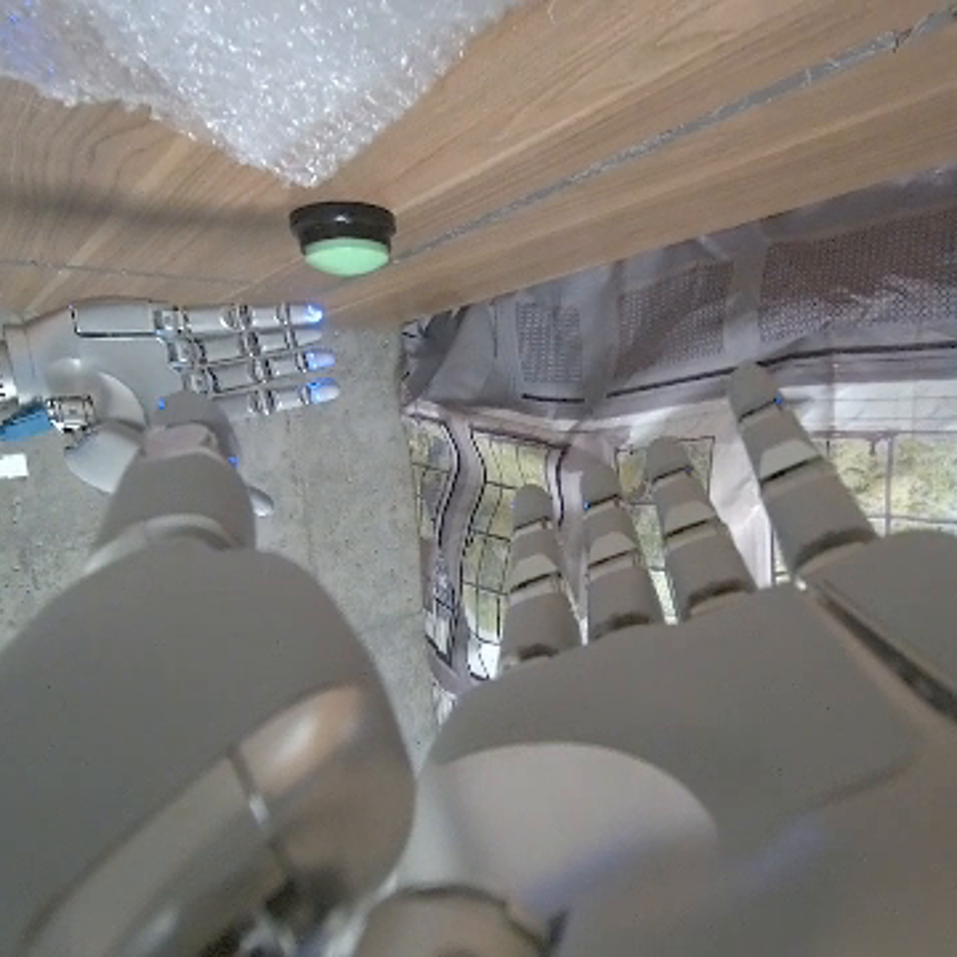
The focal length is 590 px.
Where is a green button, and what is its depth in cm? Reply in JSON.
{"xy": [336, 253], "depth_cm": 49.6}
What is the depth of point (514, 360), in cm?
90.9
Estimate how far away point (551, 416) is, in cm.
86.2
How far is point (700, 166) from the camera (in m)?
0.477
